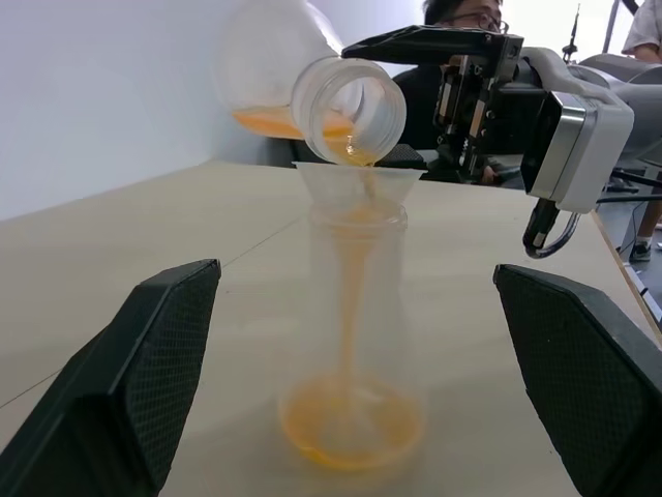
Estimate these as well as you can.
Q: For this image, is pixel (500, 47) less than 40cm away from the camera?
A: yes
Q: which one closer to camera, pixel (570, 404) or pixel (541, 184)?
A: Of pixel (570, 404) and pixel (541, 184), the lower depth value goes to pixel (570, 404).
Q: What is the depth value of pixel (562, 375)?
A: Seen from the camera, pixel (562, 375) lies at a depth of 7.3cm.
